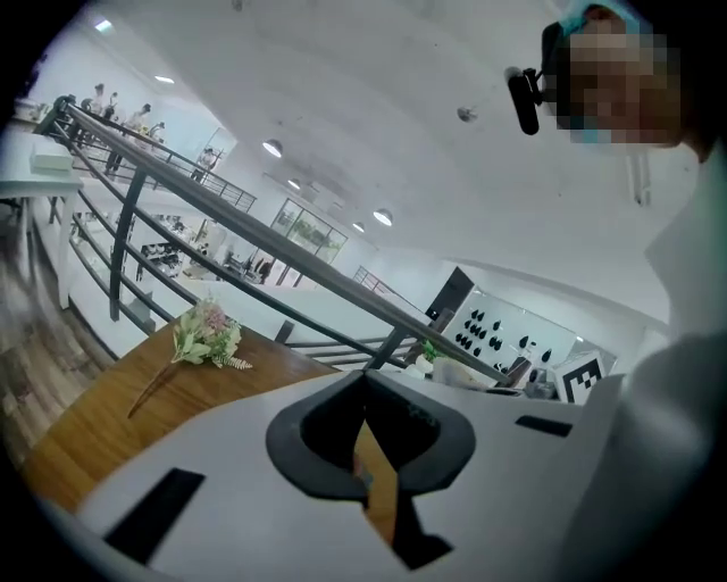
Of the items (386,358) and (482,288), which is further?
(482,288)

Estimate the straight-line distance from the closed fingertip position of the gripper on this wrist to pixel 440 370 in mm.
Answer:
149

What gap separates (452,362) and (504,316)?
4488 millimetres

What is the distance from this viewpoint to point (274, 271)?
18.433 feet

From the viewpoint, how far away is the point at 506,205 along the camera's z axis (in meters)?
2.28

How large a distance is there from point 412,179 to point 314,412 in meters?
4.21

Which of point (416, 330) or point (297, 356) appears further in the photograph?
point (416, 330)

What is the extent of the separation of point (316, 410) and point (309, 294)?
2.08 metres

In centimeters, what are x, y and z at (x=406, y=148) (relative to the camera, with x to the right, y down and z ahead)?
(81.8, -266.0, 266.2)

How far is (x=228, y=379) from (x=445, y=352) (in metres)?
0.94

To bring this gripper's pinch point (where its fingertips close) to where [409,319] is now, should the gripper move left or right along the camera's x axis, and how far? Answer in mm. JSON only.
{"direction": "right", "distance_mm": 198}

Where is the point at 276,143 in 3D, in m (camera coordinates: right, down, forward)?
(-1.807, -3.060, 2.748)

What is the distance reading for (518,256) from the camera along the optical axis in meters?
1.83

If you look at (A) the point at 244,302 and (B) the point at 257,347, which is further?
(A) the point at 244,302

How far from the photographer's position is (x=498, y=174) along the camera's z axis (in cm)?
203.7

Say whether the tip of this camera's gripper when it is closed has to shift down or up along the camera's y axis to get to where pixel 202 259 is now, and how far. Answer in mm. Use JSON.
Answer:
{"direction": "up", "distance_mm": 162}

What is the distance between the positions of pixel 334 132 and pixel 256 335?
440.3cm

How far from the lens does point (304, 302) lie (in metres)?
2.04

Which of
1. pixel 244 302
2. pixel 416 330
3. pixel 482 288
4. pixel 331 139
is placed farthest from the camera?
pixel 482 288

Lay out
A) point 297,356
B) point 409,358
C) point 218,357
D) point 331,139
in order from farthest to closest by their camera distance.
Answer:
point 331,139 → point 409,358 → point 297,356 → point 218,357

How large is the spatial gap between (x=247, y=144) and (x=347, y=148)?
2.79 metres

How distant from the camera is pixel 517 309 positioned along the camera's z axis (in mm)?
3133

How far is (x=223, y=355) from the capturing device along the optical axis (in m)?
0.32

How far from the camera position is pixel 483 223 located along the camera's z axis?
2573 mm

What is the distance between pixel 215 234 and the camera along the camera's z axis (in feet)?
13.06

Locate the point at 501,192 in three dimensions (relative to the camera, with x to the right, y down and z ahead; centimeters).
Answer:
(242.0, -168.6, 228.3)

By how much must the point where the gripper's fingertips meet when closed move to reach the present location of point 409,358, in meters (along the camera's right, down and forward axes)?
(0.793, 1.138, 2.661)
